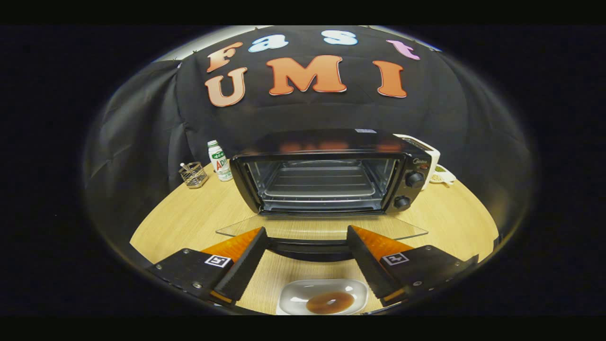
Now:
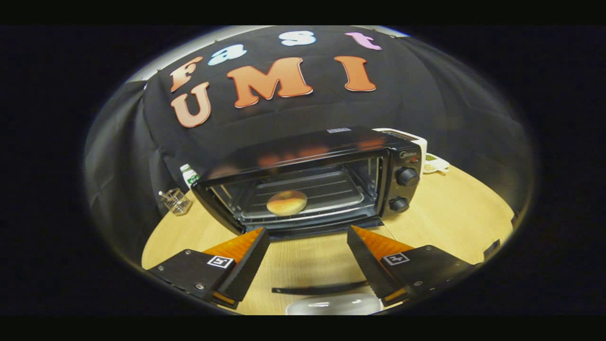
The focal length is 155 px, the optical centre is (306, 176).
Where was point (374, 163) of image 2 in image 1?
[391, 164]
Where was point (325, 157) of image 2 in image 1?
[347, 152]
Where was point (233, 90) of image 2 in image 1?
[270, 78]
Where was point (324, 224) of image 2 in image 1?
[334, 210]
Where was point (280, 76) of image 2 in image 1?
[317, 71]
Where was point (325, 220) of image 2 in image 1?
[336, 207]
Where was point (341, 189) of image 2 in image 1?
[356, 182]
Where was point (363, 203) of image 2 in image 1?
[372, 197]
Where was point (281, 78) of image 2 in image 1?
[318, 74]
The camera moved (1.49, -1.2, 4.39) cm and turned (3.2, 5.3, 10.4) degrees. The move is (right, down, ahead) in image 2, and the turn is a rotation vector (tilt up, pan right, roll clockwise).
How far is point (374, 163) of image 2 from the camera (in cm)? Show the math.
Same point in image 1: (391, 164)
Lens distortion: too large to triangulate
Estimated depth: about 22.7 cm
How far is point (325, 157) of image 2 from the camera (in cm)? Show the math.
Same point in image 1: (347, 152)
Lens distortion: small
Corrected for the turn = (347, 152) rotated by (-3.2, -5.3, -10.4) degrees = (328, 156)
Disparity in x = 328 - 325 = 3 px, too small to triangulate
Estimated depth: about 20.4 cm
